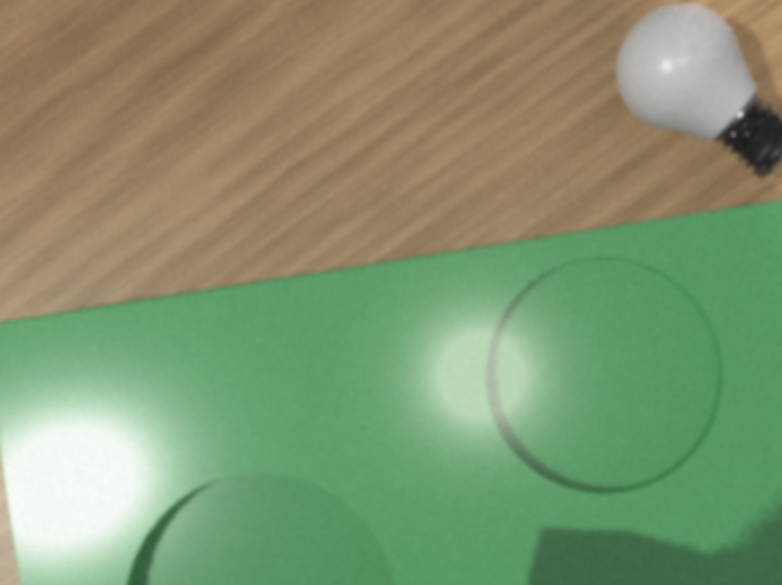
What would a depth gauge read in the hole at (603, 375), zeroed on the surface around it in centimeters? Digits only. 0.3
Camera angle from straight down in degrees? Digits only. 8
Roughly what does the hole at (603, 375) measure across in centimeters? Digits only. 4.3
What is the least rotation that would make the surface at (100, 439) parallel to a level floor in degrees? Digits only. 0
